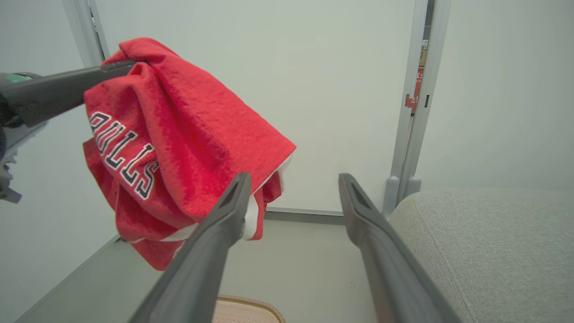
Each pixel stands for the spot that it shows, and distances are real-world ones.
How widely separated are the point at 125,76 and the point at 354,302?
0.687 metres

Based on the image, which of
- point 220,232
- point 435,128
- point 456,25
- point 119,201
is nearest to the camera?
point 220,232

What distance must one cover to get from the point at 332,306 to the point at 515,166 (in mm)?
694

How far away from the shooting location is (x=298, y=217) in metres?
0.930

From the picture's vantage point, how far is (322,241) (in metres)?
0.797

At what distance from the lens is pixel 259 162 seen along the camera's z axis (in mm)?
147

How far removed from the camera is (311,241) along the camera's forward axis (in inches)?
31.50

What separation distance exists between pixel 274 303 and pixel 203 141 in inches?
23.80

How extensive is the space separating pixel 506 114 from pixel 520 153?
138 millimetres

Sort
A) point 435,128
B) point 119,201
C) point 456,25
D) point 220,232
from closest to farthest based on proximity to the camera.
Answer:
point 220,232, point 119,201, point 456,25, point 435,128

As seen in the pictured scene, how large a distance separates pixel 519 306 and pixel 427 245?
13.3 centimetres

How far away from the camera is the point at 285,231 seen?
2.813 feet

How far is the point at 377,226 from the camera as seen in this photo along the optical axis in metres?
0.077

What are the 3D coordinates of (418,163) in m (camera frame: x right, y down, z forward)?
(0.424, 0.008, 0.704)

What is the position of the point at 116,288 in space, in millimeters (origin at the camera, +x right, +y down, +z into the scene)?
(-531, 397, 666)

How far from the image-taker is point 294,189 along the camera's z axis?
82.4 cm

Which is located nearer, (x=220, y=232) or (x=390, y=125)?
(x=220, y=232)

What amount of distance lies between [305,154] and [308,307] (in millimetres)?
450

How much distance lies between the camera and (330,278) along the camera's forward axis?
25.94 inches

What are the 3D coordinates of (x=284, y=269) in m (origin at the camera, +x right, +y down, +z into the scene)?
(-0.006, 0.344, 0.698)

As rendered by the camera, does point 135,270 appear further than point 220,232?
Yes

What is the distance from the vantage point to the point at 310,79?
66.3cm

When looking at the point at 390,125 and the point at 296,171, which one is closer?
the point at 390,125
